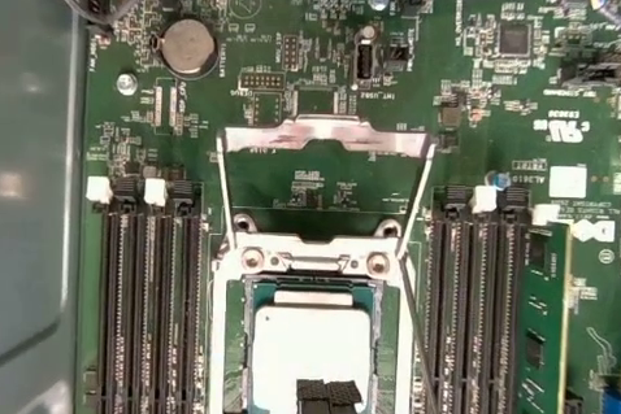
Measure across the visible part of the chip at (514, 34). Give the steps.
Real size: about 1.2 cm
Edge pixels: (514, 22), (514, 55)
Size in the image = 55 - 22 = 33 px
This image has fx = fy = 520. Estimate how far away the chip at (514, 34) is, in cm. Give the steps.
Depth = focal length * real size / size in the image = 520 * 1.2 / 33 = 18.9 cm
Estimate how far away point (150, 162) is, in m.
0.198
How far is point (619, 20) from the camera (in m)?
0.177
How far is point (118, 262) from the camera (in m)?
0.195
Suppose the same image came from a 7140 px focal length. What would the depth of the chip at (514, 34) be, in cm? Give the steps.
Depth = focal length * real size / size in the image = 7140 * 1.2 / 33 = 259.6 cm
